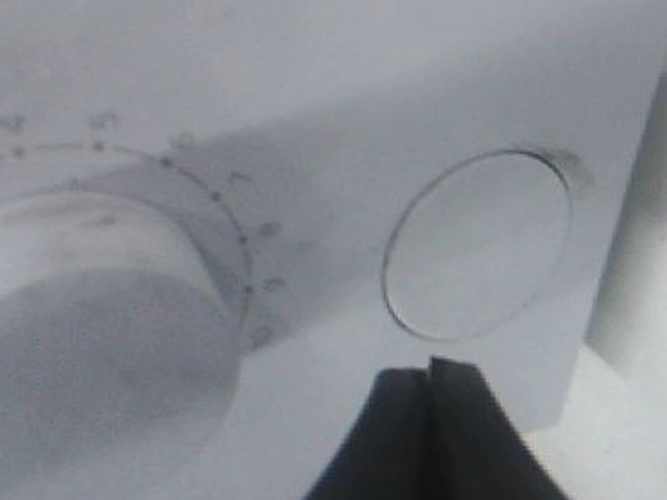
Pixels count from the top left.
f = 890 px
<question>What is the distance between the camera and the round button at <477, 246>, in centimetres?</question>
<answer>14.5 centimetres</answer>
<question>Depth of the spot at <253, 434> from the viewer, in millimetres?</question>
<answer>147 millimetres</answer>
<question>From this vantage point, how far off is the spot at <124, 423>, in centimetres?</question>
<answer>11.5 centimetres</answer>
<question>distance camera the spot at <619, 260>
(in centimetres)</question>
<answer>18.1 centimetres</answer>
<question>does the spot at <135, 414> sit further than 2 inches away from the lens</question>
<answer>yes</answer>
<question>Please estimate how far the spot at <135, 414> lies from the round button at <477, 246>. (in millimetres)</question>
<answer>60 millimetres</answer>
